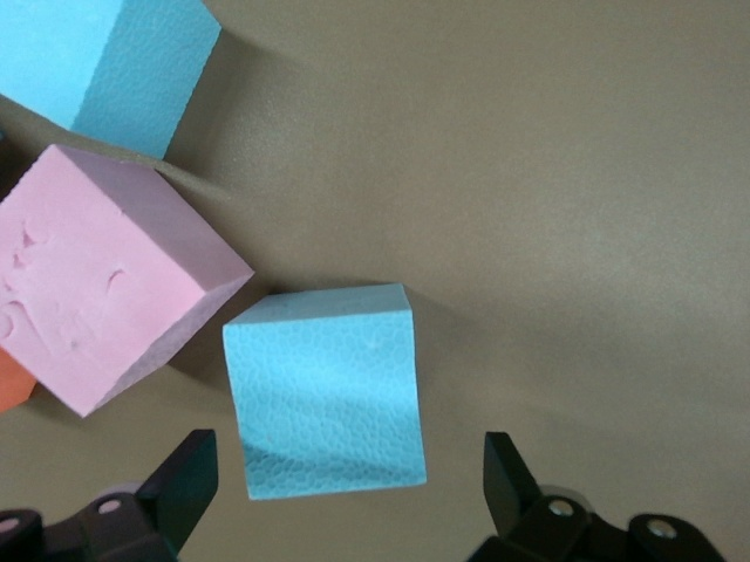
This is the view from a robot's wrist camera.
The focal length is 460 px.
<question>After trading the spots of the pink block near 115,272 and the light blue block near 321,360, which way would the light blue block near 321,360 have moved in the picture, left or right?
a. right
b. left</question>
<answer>b</answer>
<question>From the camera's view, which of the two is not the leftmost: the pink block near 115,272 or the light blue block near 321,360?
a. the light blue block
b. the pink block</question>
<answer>a</answer>
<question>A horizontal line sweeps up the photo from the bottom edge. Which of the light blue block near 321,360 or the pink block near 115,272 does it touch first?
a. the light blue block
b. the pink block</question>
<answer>a</answer>
